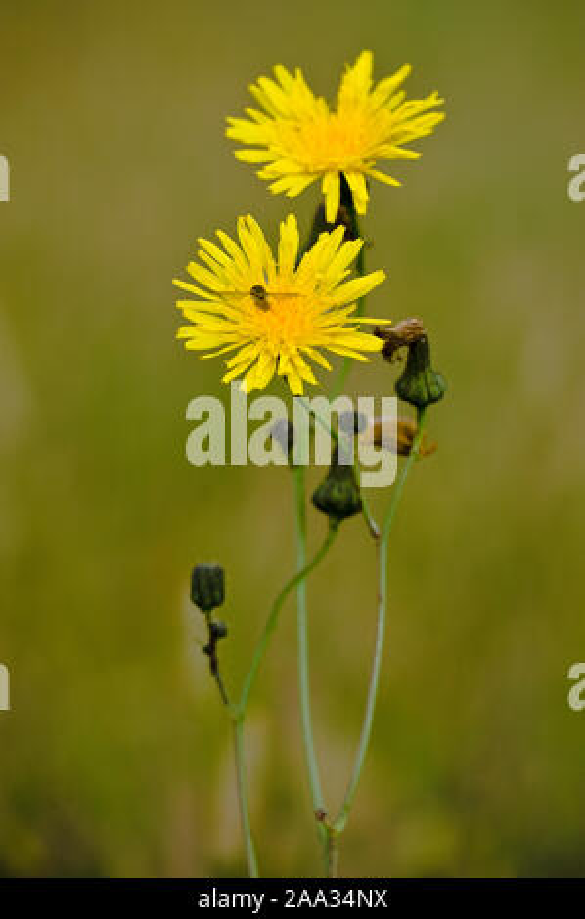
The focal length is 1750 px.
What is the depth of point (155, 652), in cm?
48.1
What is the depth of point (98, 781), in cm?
46.7
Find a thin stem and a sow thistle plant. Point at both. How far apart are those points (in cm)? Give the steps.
Thin stem: at (380, 632), depth ~ 36.1 cm
Sow thistle plant: at (298, 345), depth ~ 35.0 cm
Gap across the image ~ 6.1 cm
Depth gap = 36.1 - 35.0 = 1.1 cm
Straight-line distance = sqrt(gap across the image**2 + depth gap**2) = sqrt(6.1**2 + 1.1**2) = 6.2 cm
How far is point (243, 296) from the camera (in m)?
0.360
